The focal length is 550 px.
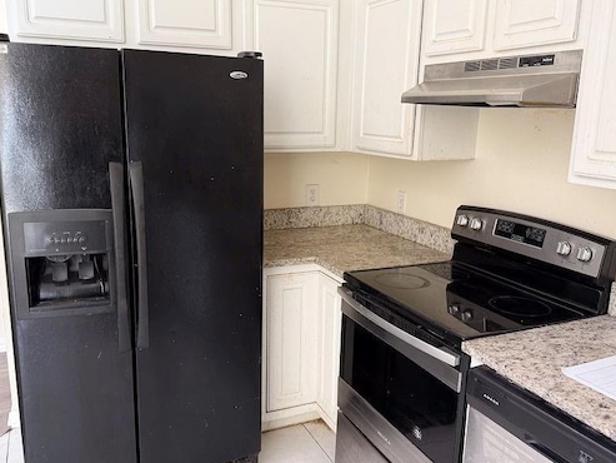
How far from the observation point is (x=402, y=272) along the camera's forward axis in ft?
7.29

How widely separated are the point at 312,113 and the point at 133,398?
1.44m

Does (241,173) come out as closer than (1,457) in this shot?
Yes

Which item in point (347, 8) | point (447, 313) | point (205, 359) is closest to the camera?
point (447, 313)

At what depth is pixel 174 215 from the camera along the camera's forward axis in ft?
6.36

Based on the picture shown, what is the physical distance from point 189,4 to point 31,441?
1.74 meters

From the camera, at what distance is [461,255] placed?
2.36 m

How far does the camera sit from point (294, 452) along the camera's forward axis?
2.48m

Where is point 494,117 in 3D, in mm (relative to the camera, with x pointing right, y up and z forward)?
(751, 461, 2250)

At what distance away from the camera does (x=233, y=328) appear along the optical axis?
6.97 ft

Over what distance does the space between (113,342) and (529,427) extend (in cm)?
136

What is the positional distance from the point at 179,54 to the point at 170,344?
103 centimetres

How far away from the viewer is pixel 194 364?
6.86 feet

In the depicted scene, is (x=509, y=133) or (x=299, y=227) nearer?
(x=509, y=133)

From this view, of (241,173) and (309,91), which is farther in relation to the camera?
(309,91)

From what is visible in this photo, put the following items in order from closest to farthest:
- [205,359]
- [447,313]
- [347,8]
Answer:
[447,313] < [205,359] < [347,8]

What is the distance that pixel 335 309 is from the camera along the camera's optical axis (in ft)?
7.77

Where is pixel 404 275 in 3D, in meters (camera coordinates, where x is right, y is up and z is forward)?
(0.38, -0.17, 2.17)

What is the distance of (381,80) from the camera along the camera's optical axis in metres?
2.40

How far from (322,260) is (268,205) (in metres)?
0.62

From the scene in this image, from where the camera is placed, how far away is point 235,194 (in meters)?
2.02

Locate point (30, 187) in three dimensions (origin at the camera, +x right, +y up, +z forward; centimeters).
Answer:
(-88, 14, 176)

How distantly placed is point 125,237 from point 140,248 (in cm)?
6
